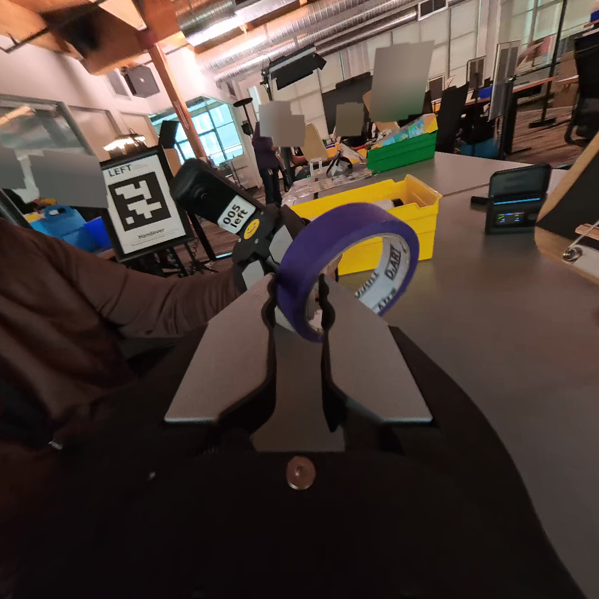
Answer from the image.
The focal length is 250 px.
From the lens, the brown-sleeved forearm at (x=129, y=291) is about 17.0 in away.
The estimated depth of the dark grey table at (x=486, y=324) from the camera is 11.0 in.
Looking at pixel (x=186, y=304) and pixel (x=296, y=25), what sits nearer the lens is pixel (x=186, y=304).
The distance from the camera to pixel (x=491, y=311) is 11.5 in.
Of the two, pixel (x=499, y=203) and pixel (x=349, y=178), the one nearest the camera is pixel (x=499, y=203).
